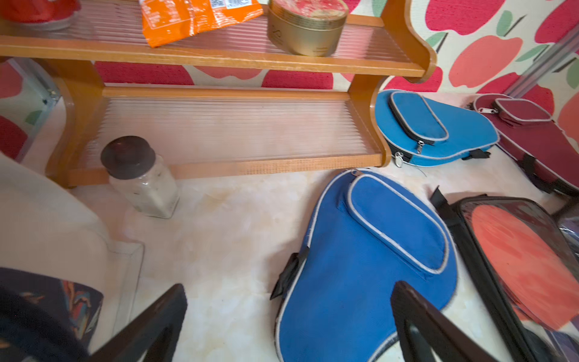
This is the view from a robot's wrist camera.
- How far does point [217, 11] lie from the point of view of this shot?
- 22 centimeters
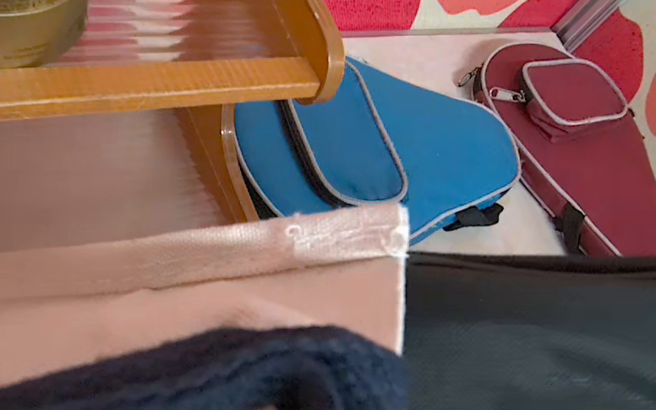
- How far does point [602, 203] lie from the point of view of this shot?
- 60 centimeters
